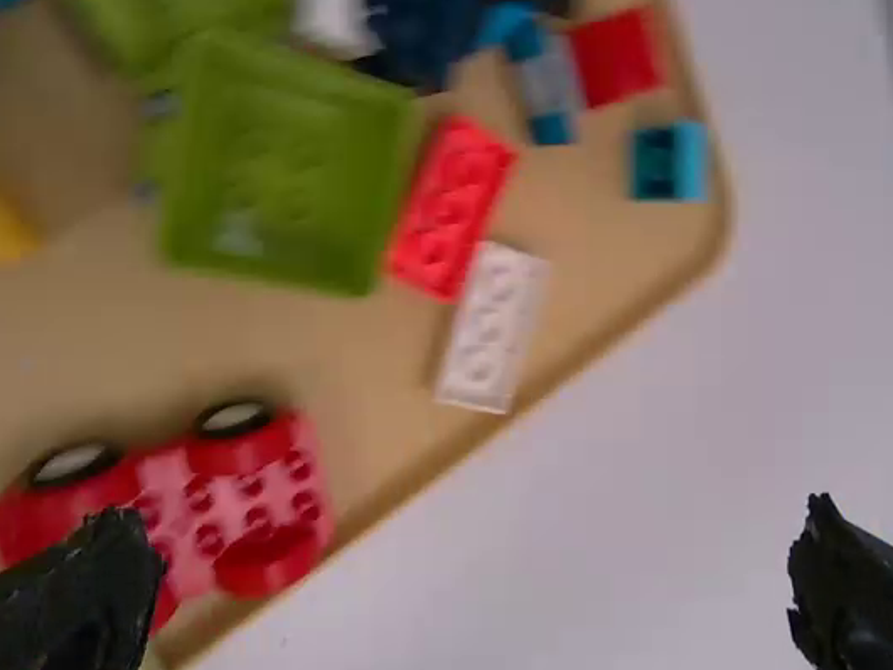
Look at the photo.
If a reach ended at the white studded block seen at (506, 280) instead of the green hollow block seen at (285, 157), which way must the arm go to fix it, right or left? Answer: left
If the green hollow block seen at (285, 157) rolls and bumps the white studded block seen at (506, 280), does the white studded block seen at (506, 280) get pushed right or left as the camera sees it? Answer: right
